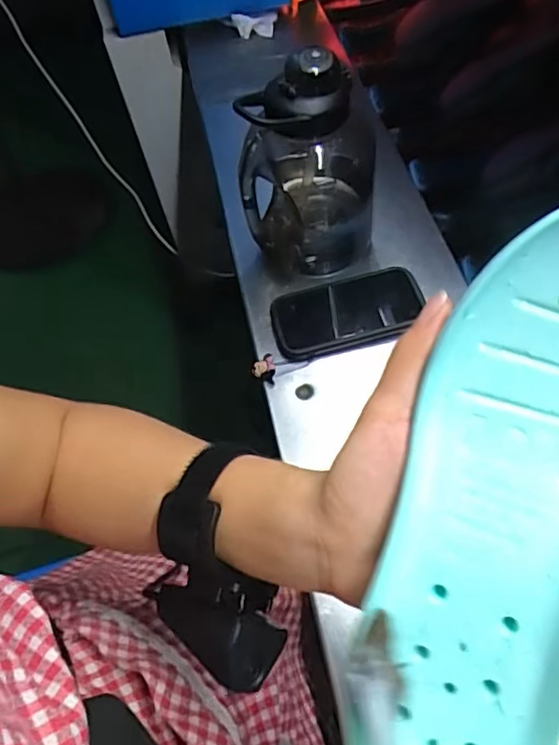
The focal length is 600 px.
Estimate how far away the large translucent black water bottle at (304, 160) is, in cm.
59.6
